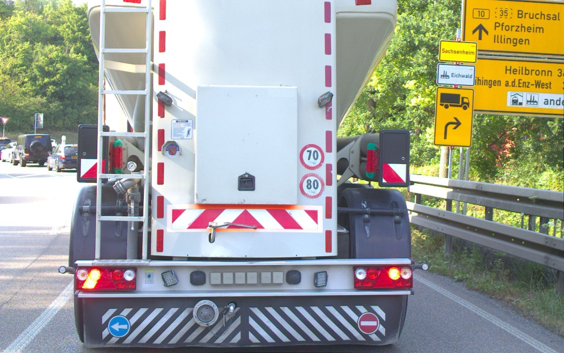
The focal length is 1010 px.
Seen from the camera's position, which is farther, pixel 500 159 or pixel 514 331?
pixel 500 159

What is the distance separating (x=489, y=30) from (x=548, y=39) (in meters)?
1.07

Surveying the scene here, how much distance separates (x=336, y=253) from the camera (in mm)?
7217

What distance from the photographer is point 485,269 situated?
1246cm

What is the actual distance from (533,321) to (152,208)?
3.99 metres

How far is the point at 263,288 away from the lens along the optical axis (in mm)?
7226

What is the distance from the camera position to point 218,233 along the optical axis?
282 inches

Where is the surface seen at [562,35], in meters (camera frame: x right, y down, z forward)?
(4.96, -2.39, 17.68)

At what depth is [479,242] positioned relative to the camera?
40.2ft

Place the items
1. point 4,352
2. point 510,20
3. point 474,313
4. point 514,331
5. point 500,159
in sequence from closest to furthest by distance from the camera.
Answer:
point 4,352
point 514,331
point 474,313
point 510,20
point 500,159

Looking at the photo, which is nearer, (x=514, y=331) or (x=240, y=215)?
(x=240, y=215)

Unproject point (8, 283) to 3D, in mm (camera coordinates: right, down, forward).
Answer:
(-3055, 1233, 11342)

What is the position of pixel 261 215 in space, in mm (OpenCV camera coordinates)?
(-131, 297, 7137)

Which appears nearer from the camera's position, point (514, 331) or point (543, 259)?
point (514, 331)

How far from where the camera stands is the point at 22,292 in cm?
1069

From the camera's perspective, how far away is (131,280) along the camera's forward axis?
708 centimetres

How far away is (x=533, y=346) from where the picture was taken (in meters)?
8.16

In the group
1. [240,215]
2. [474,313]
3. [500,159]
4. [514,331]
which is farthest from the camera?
[500,159]

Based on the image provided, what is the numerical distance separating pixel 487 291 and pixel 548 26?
8.11 m

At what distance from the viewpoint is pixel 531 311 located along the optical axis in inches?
377

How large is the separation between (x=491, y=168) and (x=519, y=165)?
2.04 meters

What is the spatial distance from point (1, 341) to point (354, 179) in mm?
3175

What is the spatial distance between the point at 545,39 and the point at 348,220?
1051 centimetres
